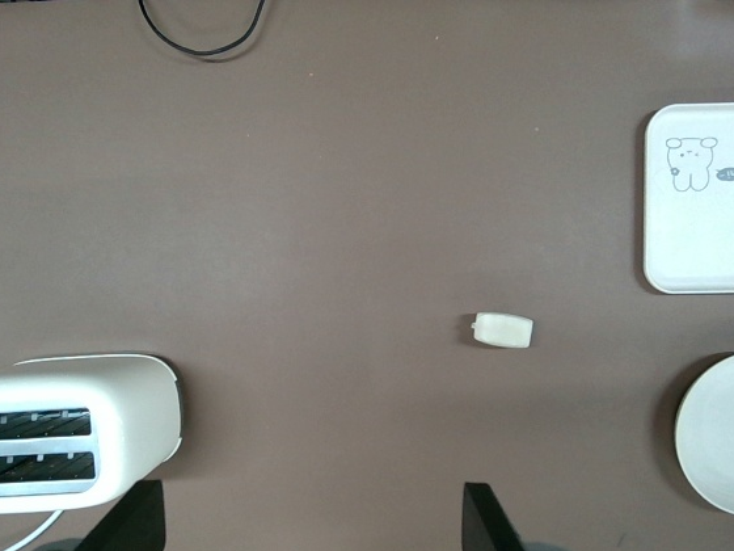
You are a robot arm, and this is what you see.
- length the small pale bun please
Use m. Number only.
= 0.070
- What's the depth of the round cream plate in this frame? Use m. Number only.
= 0.614
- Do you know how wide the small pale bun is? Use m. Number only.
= 0.037
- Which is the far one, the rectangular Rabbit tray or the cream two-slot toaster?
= rectangular Rabbit tray
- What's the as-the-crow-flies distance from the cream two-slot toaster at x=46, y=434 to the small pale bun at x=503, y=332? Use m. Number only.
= 0.495
